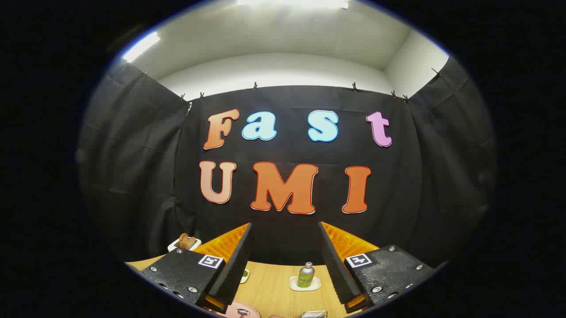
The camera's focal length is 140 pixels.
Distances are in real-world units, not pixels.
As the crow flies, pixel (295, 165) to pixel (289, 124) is 27.6 centimeters.
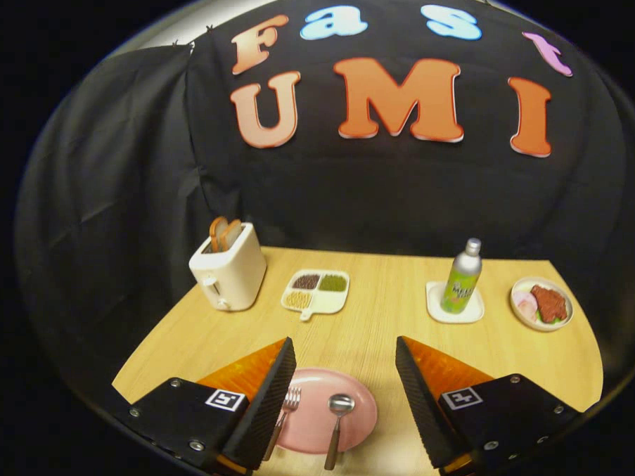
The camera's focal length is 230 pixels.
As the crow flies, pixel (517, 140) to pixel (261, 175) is 82.8 centimeters.
